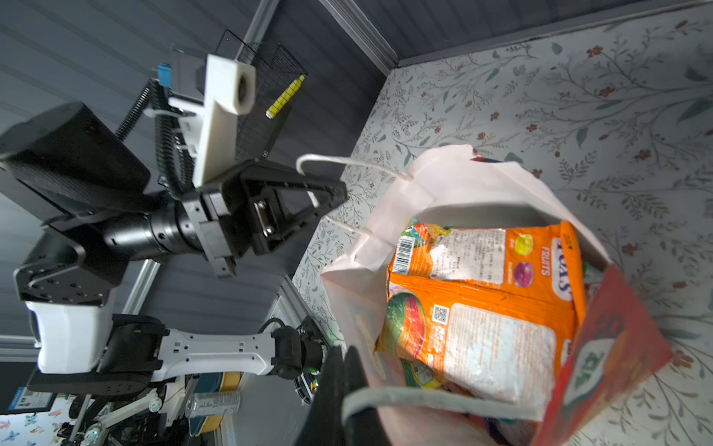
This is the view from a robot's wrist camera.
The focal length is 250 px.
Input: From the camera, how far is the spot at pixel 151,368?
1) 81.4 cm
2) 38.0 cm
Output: 2
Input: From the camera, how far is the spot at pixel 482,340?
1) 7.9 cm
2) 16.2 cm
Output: 2
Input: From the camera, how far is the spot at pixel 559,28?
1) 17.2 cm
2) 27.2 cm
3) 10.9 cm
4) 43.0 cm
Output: 4
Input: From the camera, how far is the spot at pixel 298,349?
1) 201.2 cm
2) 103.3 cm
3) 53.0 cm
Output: 3
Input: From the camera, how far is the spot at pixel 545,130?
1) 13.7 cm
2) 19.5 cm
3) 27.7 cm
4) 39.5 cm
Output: 4
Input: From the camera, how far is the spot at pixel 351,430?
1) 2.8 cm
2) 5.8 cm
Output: 2
